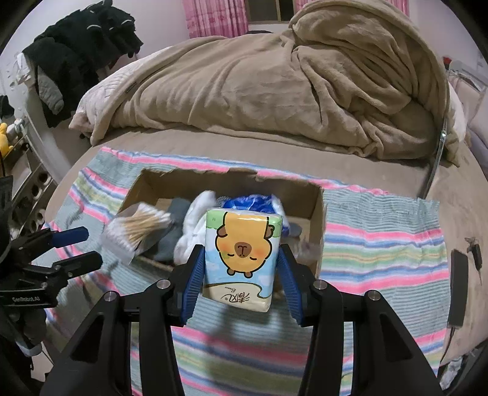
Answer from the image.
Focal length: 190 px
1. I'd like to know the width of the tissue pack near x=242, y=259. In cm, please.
Side to side, the width of the tissue pack near x=242, y=259 is about 4.4 centimetres.
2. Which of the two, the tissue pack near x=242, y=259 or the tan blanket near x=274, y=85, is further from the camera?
Measured from the camera, the farther of the tissue pack near x=242, y=259 and the tan blanket near x=274, y=85 is the tan blanket.
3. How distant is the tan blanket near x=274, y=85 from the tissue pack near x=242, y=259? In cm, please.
The distance of the tissue pack near x=242, y=259 from the tan blanket near x=274, y=85 is about 37.5 centimetres.
